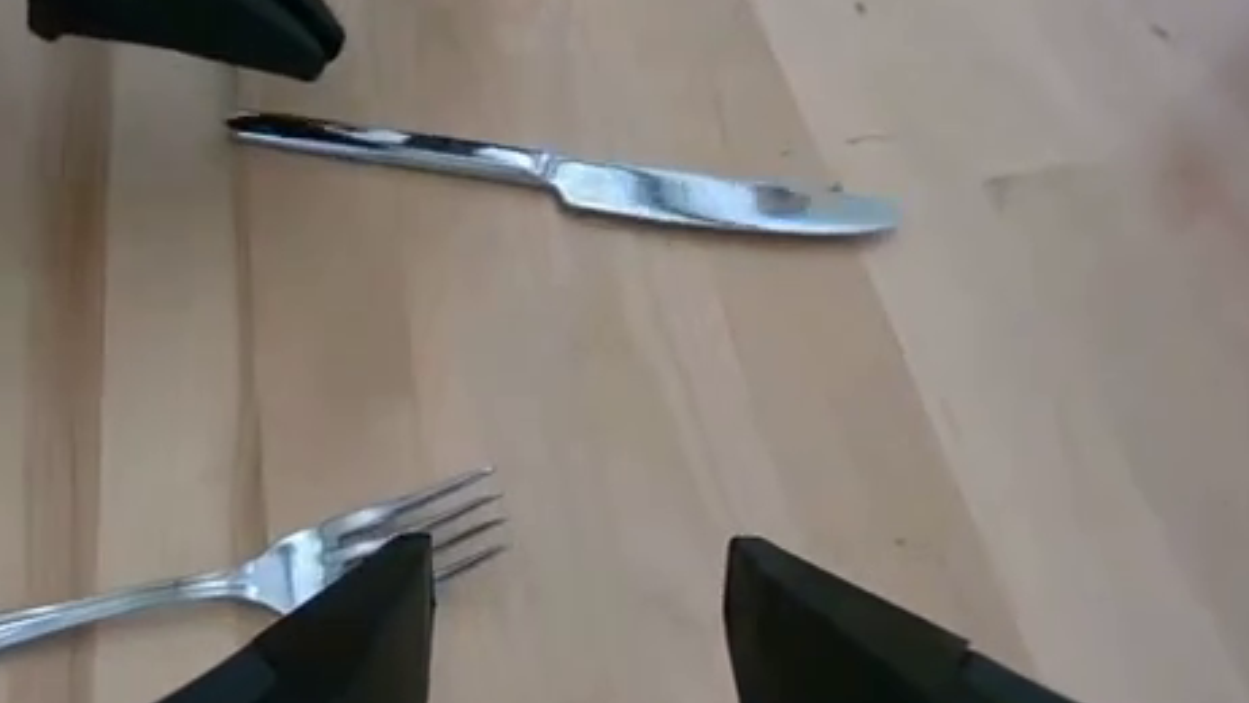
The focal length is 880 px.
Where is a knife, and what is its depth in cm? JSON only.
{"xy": [693, 201], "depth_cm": 28.0}
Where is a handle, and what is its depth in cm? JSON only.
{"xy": [428, 152], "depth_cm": 29.4}
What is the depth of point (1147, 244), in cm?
26.8
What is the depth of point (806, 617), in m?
0.082
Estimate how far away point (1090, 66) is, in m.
0.302
